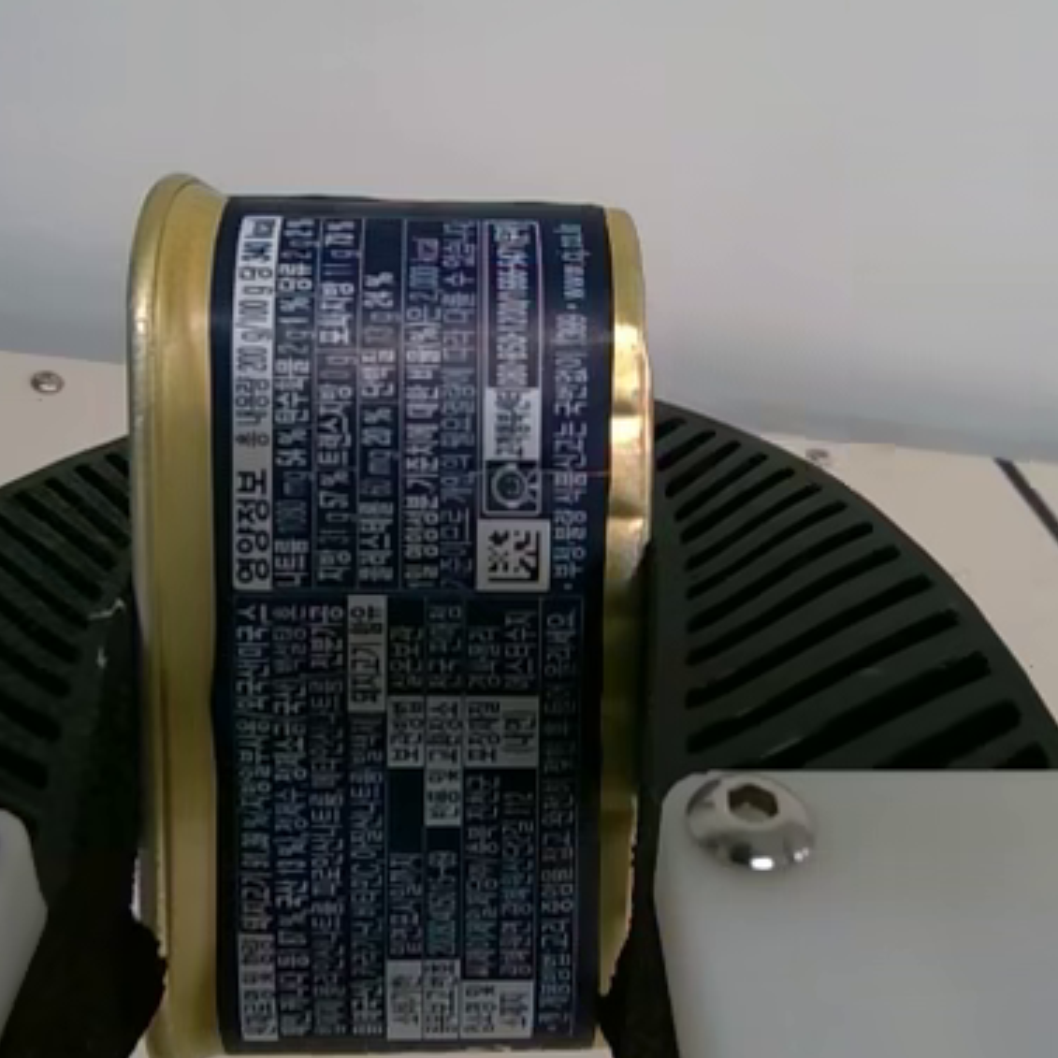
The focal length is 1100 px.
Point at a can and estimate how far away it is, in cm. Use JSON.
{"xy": [394, 394], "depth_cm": 9.8}
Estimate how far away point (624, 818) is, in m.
0.104
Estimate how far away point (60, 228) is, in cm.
50.7
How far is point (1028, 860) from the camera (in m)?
0.065
